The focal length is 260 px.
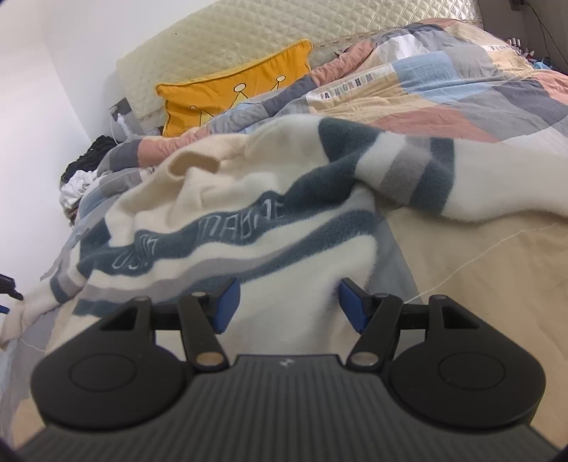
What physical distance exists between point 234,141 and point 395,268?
36.8 cm

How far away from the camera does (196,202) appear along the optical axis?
1.303 feet

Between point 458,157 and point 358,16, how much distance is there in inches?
38.95

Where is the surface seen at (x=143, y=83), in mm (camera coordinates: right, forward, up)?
(-717, 1026, 676)

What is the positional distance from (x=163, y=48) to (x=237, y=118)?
0.73m

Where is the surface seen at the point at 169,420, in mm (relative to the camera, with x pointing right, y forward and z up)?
(-23, 35, -38)

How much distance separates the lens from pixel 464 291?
163 millimetres

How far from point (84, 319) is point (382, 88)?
76.2 cm

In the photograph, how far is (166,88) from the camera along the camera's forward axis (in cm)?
93.0

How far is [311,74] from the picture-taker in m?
0.69

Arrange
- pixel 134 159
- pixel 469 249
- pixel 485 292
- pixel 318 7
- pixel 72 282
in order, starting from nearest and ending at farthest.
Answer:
pixel 485 292, pixel 469 249, pixel 72 282, pixel 134 159, pixel 318 7

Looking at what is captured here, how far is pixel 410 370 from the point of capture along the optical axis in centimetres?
4.9

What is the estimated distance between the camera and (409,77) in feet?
1.78

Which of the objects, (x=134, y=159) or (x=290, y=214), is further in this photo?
(x=134, y=159)

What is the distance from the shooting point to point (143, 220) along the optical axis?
0.42 metres

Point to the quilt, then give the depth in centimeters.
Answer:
[479,89], 42.9 centimeters

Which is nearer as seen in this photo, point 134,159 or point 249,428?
point 249,428

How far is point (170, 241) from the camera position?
0.32 metres
